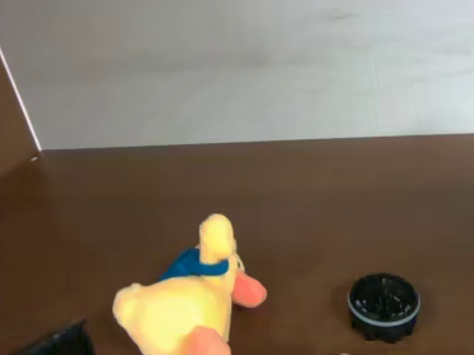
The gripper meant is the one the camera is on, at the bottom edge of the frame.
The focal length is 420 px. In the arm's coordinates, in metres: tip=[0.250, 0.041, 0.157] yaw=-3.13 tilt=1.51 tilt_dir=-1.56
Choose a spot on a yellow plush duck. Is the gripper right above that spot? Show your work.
Yellow plush duck: pixel (171, 312)
Spot straight below the gripper: below the image
Gap right in the image: about -0.088 m
Gap up in the image: about 0.129 m
Image right, in the arm's axes = (cos(yaw), sin(yaw)) = (cos(-3.13), sin(-3.13)) = (-1.000, -0.012)
Image up, in the arm's axes = (-sin(yaw), cos(yaw)) = (0.012, -1.000)
Move = gap right * image right + gap up * image up = -0.088 * (-1.000, -0.012) + 0.129 * (0.012, -1.000) = (0.090, -0.128) m
New position = tip + move = (0.250, 0.041) + (0.090, -0.128) = (0.340, -0.087) m
Length of the move = sqrt(0.090^2 + (-0.128)^2) = 0.156 m
Lined up (within 0.02 m)? 0.156 >= 0.02, so no
